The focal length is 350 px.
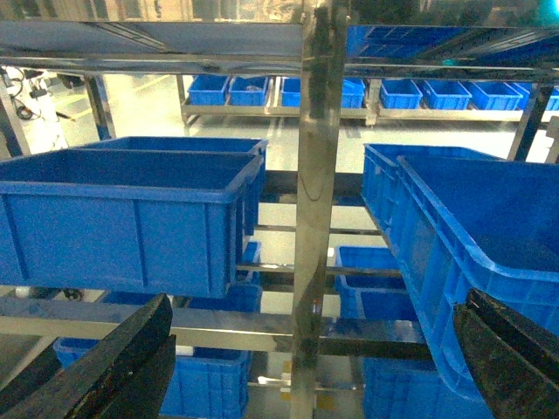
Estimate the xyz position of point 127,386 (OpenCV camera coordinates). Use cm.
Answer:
(-3.7, 3.9, 8.1)

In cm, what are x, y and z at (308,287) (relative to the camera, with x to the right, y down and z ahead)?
(2.5, 8.5, 43.7)

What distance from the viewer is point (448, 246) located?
15.68 inches

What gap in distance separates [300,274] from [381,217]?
0.444 m

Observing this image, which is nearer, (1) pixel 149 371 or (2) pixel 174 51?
(1) pixel 149 371

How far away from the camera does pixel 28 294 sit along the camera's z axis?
0.564 m

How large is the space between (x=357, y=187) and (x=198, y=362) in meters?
0.708

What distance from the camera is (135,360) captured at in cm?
8.3

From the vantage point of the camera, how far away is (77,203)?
1.621 ft

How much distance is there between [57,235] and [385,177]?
63.7cm

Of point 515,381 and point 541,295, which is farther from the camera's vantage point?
point 541,295

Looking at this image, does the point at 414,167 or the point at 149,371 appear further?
the point at 414,167

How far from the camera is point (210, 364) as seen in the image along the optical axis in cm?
73.9

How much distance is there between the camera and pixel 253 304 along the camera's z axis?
0.972 metres

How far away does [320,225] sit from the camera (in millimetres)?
390

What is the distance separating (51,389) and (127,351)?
1.5 centimetres

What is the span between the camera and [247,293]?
101.5cm
